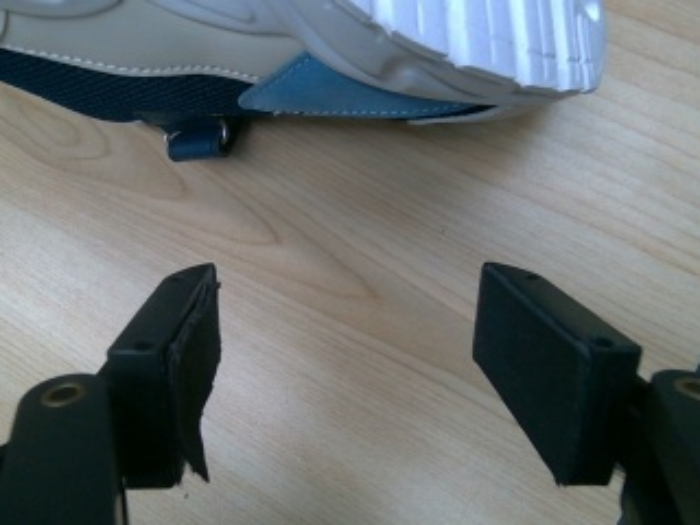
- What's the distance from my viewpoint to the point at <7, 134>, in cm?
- 18 cm.
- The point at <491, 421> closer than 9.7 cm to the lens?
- No.
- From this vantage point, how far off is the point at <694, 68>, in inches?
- 7 in.
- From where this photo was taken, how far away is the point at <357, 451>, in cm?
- 16 cm.
